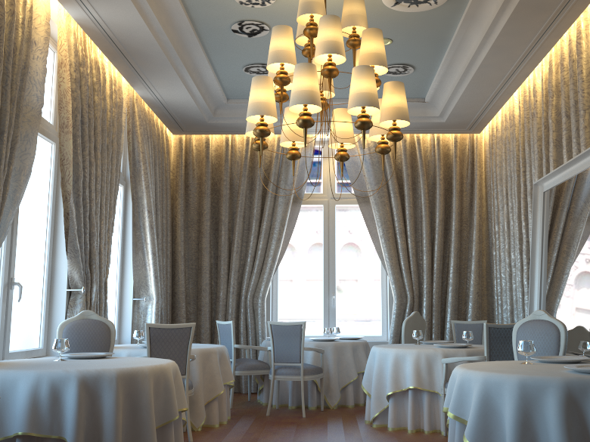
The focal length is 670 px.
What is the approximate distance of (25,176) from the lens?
574cm

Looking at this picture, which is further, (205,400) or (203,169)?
(203,169)

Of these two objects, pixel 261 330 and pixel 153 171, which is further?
pixel 261 330

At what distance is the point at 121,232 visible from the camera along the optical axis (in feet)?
31.0

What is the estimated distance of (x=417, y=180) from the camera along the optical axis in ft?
35.3

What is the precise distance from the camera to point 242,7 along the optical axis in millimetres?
6907

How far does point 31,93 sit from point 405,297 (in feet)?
20.7

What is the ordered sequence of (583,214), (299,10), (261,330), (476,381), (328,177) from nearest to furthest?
(476,381) → (299,10) → (583,214) → (261,330) → (328,177)

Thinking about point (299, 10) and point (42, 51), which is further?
point (42, 51)

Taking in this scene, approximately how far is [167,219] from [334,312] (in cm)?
303

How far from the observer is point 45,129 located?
22.7ft

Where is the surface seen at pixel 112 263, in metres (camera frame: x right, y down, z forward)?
(-2.56, 0.59, 9.50)

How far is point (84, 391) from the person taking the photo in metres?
4.44

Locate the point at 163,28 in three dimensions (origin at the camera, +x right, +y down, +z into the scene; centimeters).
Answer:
(-137, -201, 700)

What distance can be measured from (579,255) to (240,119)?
5661 mm

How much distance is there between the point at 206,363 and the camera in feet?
23.9

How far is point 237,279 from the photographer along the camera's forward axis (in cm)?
1044

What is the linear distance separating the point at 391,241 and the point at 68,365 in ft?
21.1

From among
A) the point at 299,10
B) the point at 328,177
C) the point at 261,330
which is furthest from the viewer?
the point at 328,177

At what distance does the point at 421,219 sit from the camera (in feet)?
34.8

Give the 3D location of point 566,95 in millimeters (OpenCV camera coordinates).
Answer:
(2905, -1345, 7071)

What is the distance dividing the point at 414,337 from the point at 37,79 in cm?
487

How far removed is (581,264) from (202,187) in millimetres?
6346
